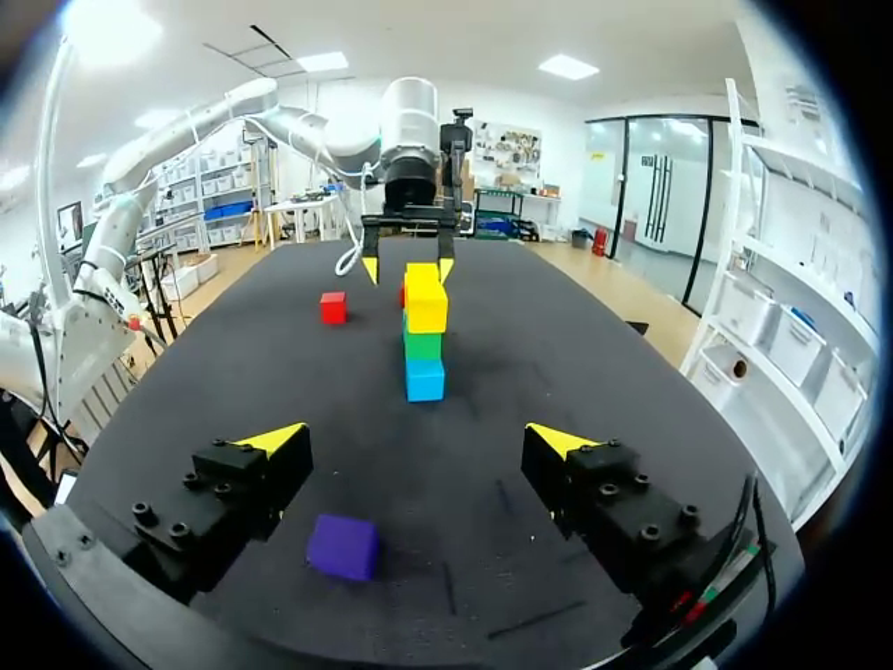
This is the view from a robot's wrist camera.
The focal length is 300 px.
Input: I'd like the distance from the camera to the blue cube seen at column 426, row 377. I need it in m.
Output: 0.237 metres.
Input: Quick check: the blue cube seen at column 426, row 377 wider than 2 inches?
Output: nope
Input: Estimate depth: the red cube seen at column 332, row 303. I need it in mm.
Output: The depth is 352 millimetres.
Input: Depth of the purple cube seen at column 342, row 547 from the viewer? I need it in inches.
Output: Close to 4.2 inches.
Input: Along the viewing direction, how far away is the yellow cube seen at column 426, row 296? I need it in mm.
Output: Close to 222 millimetres.
